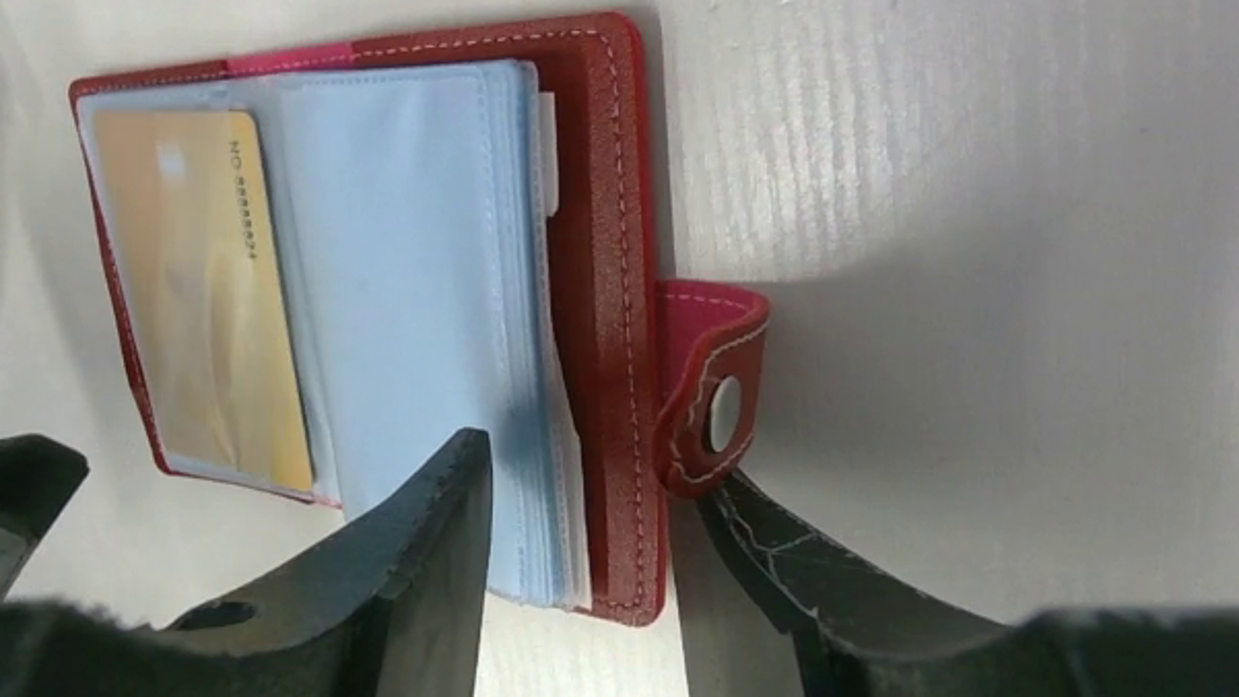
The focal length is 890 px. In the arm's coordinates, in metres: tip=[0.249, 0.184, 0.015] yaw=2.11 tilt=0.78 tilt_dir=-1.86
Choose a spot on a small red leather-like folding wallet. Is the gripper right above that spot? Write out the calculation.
Small red leather-like folding wallet: pixel (660, 339)
Going straight down, the gripper lands at: (579, 442)
Gap right in the picture ≈ 0.012 m
Gap up in the picture ≈ 0.020 m
Picture right, in the arm's axes = (cos(yaw), sin(yaw)) = (cos(2.11), sin(2.11)) = (-0.513, 0.858)
Picture up, in the arm's axes = (-sin(yaw), cos(yaw)) = (-0.858, -0.513)
Move = gap right × picture right + gap up × picture up = 0.012 × (-0.513, 0.858) + 0.020 × (-0.858, -0.513) = (-0.023, 0.000) m
Goal = tip + move = (0.249, 0.184) + (-0.023, 0.000) = (0.226, 0.184) m
Length of the move = √((-0.023)² + 0.000²) = 0.023 m
Lined up (within 0.02 m)? 0.023 ≥ 0.02, so no
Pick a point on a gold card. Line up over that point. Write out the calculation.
Gold card: pixel (182, 163)
Going straight down, the gripper lands at: (579, 442)
Gap right in the picture ≈ -0.103 m
Gap up in the picture ≈ 0.038 m
Picture right, in the arm's axes = (cos(yaw), sin(yaw)) = (cos(2.11), sin(2.11)) = (-0.513, 0.858)
Picture up, in the arm's axes = (-sin(yaw), cos(yaw)) = (-0.858, -0.513)
Move = gap right × picture right + gap up × picture up = -0.103 × (-0.513, 0.858) + 0.038 × (-0.858, -0.513) = (0.020, -0.108) m
Goal = tip + move = (0.249, 0.184) + (0.020, -0.108) = (0.269, 0.076) m
Length of the move = √(0.020² + (-0.108)²) = 0.110 m
Lined up to begin with (within 0.02 m)? 0.110 ≥ 0.02, so no
